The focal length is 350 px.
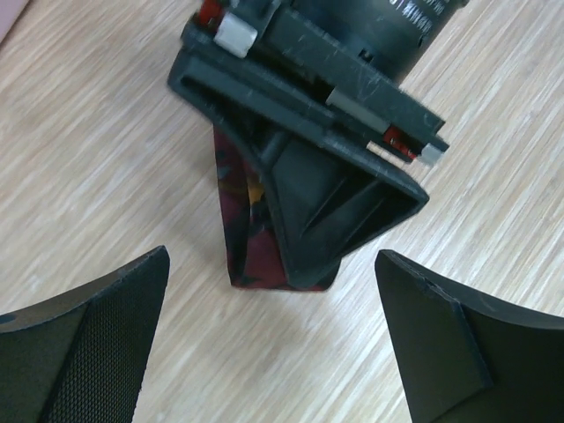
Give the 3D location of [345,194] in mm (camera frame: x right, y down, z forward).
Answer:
(25, -8, 139)

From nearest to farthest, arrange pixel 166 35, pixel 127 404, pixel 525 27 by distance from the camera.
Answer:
pixel 127 404
pixel 166 35
pixel 525 27

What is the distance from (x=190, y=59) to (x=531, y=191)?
9.90 inches

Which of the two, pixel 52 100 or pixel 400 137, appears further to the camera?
pixel 52 100

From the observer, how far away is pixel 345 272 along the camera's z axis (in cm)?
22.2

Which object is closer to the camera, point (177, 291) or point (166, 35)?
point (177, 291)

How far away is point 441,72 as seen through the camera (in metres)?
0.251

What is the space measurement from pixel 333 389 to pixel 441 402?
13.0 centimetres

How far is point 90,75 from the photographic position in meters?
0.227

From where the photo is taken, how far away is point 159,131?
22.5cm

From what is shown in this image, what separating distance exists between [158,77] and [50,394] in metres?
0.207

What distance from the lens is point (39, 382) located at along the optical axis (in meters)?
0.070

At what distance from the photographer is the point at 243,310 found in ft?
0.697

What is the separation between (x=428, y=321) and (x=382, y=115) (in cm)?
6.5

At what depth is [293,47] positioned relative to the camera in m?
0.095

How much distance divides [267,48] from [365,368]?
0.629 ft

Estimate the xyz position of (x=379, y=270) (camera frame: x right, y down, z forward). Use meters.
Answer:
(0.041, 0.024, 0.146)

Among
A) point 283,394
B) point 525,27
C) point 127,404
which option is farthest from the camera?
point 525,27

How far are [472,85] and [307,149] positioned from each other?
192 mm

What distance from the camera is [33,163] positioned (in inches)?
8.45

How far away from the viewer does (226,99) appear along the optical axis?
0.361ft

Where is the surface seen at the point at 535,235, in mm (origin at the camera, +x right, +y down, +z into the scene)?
(175, 15, 237)

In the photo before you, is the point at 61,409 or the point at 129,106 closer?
the point at 61,409
